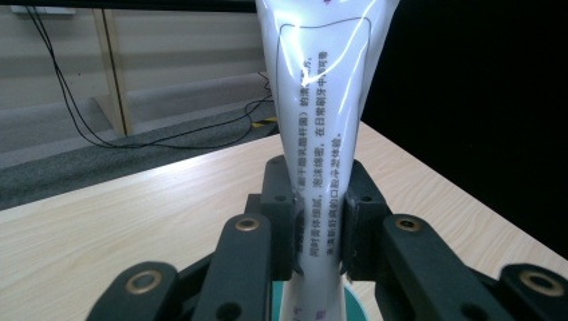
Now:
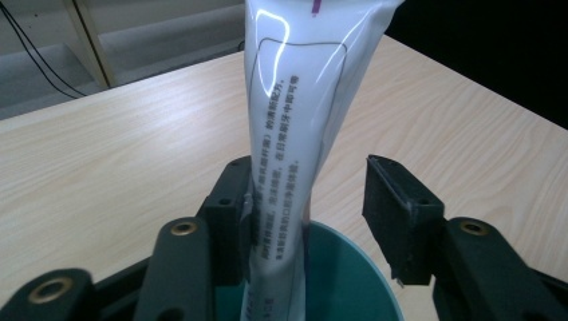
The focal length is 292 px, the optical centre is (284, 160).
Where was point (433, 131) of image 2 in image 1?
[404, 212]
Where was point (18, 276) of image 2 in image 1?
hidden
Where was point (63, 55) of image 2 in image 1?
[89, 104]
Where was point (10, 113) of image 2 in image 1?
[33, 152]
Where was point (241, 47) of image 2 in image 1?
[248, 108]
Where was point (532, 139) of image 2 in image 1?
[476, 223]
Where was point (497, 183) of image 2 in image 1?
hidden
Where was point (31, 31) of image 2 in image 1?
[72, 86]
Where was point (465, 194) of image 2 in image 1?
hidden
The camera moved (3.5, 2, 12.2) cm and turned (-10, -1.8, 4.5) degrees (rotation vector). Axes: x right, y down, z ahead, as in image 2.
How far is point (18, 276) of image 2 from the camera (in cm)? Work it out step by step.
Same point in image 1: hidden, so can't triangulate
Estimated depth ~ 18.8 cm
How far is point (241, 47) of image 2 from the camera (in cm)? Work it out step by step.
Same point in image 1: (248, 108)
Lens distortion: small
Corrected for the turn = (248, 108) rotated by (10, 1.8, -4.5) degrees = (250, 56)
Shift in x = 250 - 241 = 9 px, too small to triangulate
Estimated depth ~ 173.1 cm
